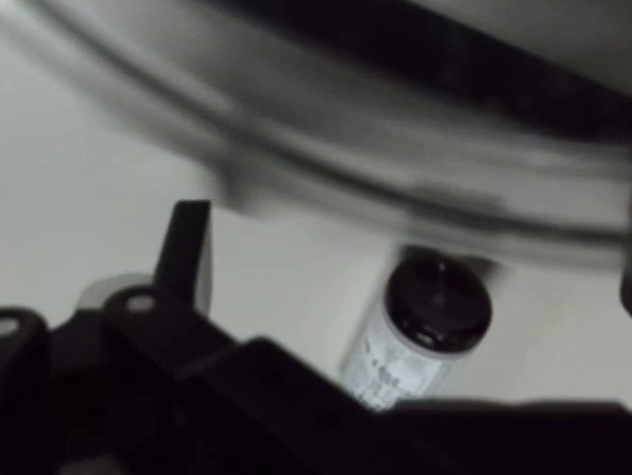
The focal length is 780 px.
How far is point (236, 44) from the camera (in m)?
0.145
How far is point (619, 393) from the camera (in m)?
0.215
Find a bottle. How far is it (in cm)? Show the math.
Position in the image: (425, 327)
Edge pixels: (371, 309), (460, 359)
Size in pixels = sqrt((460 - 371)^2 + (359 - 309)^2) = 102 px
True size ≈ 2.2 cm
Distance = focal length * true size / size in pixels = 780 * 2.2 / 102 = 16.8 cm
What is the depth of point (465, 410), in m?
0.097
